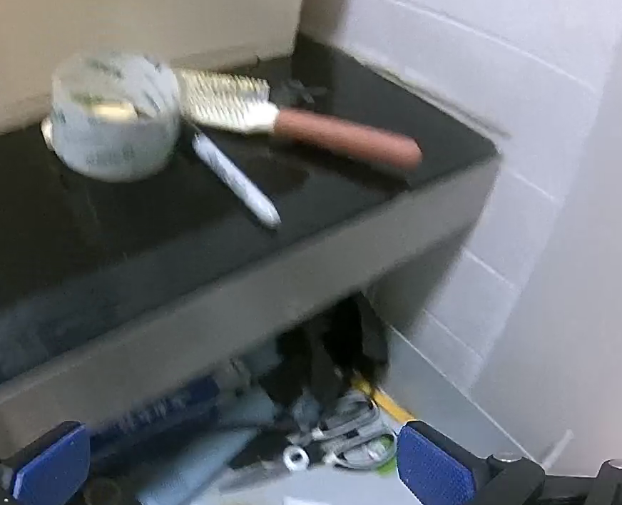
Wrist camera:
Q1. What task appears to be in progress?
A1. The gripper may be approaching the shelf to pick up or tidy an item, although the exact task is not clear.

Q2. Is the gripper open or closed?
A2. The gripper is open, with its two blue-padded fingers wide apart.

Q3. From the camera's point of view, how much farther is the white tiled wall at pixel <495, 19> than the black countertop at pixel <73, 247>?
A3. 0.087 meters.

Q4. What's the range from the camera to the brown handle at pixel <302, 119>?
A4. 0.352 meters.

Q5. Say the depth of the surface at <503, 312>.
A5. 0.443 meters.

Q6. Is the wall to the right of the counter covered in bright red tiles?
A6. No, the tiles on that wall are white or pale grey.

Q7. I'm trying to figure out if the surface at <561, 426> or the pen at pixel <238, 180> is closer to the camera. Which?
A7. The pen at pixel <238, 180>.

